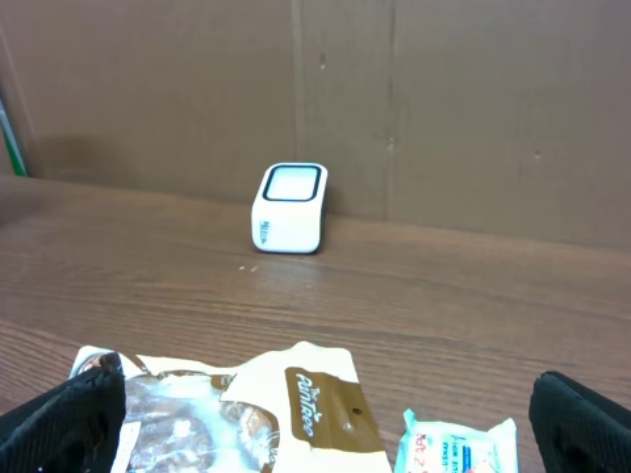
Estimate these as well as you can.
Looking through the camera, pixel [154, 259] is about 0.556m away.
From the camera's viewpoint, the closer of pixel [552, 450] and pixel [262, 200] is pixel [552, 450].
Pixel [548, 446] has a depth from the camera of 0.086m.
A string stretched from pixel [262, 200] to pixel [548, 446] would measure 0.485m.
Measured from the camera, pixel [542, 432] is 0.088m away.
The depth at pixel [487, 225] is 0.588m.
Looking through the camera, pixel [19, 93] is about 0.872m away.
Pixel [19, 93] lies at a distance from pixel [487, 225] of about 0.926m.
